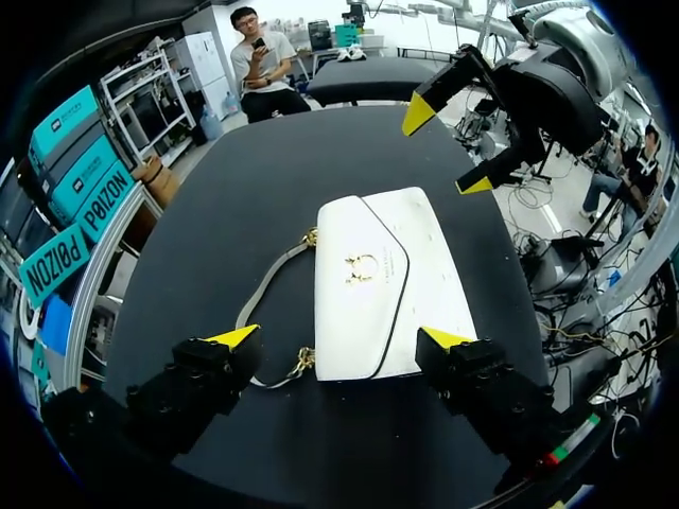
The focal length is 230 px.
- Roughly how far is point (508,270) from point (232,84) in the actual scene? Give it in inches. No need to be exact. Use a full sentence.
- Measured point to point, point (508,270) and point (232,84) are 201 in apart.
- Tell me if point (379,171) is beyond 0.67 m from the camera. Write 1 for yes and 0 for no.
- 0
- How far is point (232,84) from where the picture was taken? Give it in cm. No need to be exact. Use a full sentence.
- Looking through the camera, point (232,84) is about 320 cm away.
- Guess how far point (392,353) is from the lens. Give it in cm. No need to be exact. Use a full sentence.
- The distance from the camera to point (392,353) is 15 cm.
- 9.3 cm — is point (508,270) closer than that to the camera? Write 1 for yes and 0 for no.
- 0
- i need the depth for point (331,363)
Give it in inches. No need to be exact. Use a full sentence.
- The distance from the camera to point (331,363) is 6 in.
